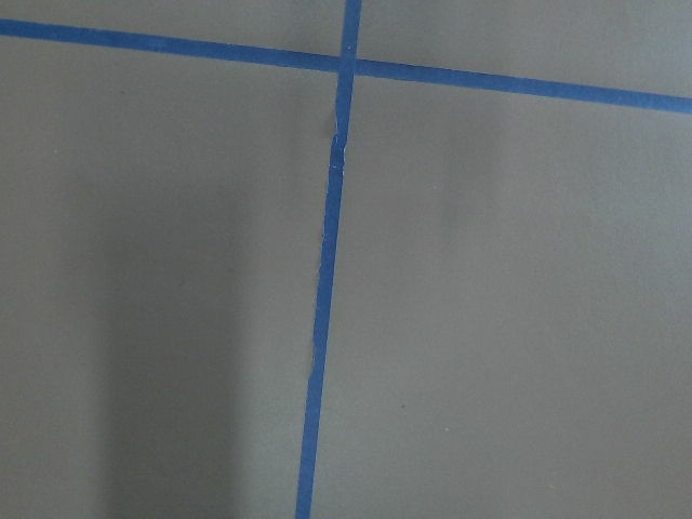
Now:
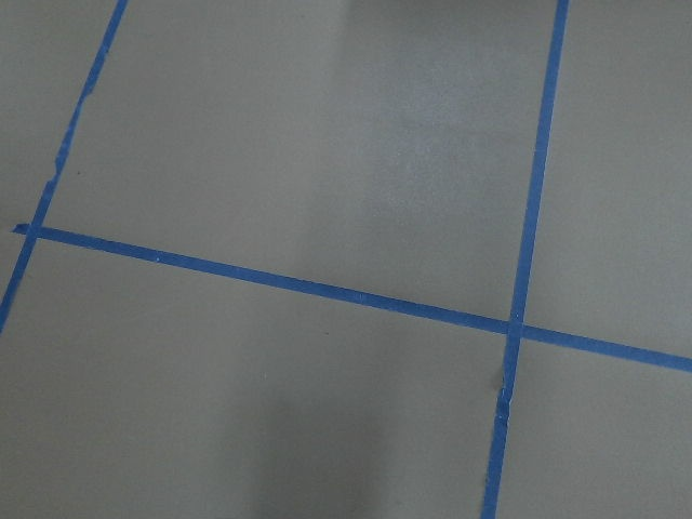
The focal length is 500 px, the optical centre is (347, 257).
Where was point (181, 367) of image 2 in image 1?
out of view
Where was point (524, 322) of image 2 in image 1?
[358, 56]
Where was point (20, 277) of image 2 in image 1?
out of view
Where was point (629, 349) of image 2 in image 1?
[475, 76]
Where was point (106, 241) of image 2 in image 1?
out of view
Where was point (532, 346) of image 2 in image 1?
[366, 82]
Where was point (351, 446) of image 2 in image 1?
[171, 217]
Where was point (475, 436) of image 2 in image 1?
[308, 190]
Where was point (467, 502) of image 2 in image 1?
[304, 259]
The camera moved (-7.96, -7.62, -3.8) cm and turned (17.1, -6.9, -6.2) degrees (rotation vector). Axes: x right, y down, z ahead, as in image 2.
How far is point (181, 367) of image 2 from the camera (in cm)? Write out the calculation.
Same point in image 1: out of view, so can't triangulate
Depth ~ 38.9 cm
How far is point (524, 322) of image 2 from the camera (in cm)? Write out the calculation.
Same point in image 1: (358, 56)
Lens distortion: small
With the camera's turn undone = (358, 56) rotated by (-17.1, 6.9, 6.2) degrees = (429, 219)
Parallax in y = 219 - 322 = -103 px
Pixels from centre = 219 - 257 = -38 px
Depth = (focal length * move down - pixels from centre * move ahead) / parallax = (500 * (-7.62) - (-38) * (-3.8)) / (-103) = (-3810 - 144.4) / (-103) = -3954.4 / (-103) = 38.4 cm
